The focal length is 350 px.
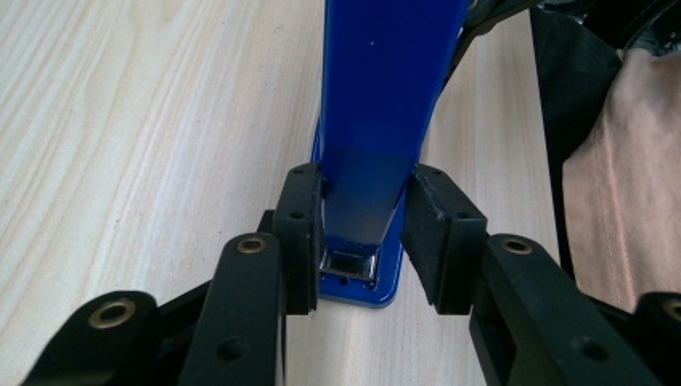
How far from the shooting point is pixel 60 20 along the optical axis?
0.213 metres

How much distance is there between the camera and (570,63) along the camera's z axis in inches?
10.48

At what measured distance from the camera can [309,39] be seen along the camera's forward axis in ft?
0.725

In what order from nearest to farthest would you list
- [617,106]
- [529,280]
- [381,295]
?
[529,280], [381,295], [617,106]

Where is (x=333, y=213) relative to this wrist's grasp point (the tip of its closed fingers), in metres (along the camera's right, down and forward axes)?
(-0.012, 0.004, 0.001)

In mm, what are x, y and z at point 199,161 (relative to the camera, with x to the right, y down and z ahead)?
(-74, -17, 184)

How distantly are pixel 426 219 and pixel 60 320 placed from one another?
0.165 m

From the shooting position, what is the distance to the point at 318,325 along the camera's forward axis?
0.517 ft

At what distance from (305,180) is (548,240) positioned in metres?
0.150

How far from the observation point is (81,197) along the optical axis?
173 millimetres

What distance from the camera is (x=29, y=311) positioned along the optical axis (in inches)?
5.98

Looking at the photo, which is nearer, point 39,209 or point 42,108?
point 39,209

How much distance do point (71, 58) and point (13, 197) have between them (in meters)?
0.087

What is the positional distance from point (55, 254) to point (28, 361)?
45 mm

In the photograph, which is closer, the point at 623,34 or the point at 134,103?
the point at 134,103

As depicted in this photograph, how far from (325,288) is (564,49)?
0.890 feet

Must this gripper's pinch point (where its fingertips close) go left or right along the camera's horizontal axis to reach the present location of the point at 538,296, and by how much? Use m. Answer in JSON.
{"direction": "right", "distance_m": 0.023}

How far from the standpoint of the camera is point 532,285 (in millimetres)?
61

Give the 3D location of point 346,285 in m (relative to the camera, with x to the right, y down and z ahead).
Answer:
(0.002, 0.041, 0.155)

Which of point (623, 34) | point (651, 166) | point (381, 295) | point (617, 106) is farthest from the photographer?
point (623, 34)

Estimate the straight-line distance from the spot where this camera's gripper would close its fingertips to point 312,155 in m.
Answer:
0.079

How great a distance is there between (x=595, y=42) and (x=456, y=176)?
22.4 centimetres

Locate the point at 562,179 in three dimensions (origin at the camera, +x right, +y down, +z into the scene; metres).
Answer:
(0.126, -0.008, 0.197)

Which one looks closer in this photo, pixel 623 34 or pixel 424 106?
pixel 424 106

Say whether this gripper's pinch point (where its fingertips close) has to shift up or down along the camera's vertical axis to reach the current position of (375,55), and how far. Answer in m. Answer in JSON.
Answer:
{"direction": "up", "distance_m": 0.029}

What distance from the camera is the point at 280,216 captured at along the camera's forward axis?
7.8 centimetres

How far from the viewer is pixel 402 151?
0.285 feet
